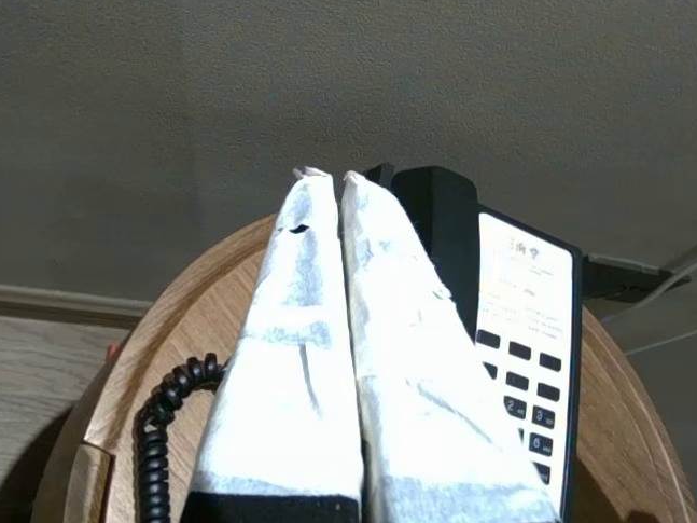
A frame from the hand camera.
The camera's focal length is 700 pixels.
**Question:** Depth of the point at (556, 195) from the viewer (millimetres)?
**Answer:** About 684 mm

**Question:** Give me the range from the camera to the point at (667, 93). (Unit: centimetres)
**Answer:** About 54.0 cm

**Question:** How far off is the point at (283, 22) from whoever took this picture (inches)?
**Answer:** About 16.3 in

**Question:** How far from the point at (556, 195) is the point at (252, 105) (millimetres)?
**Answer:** About 331 mm

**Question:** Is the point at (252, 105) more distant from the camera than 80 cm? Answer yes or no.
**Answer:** No

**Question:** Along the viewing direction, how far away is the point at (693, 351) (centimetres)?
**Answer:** About 114.3 cm

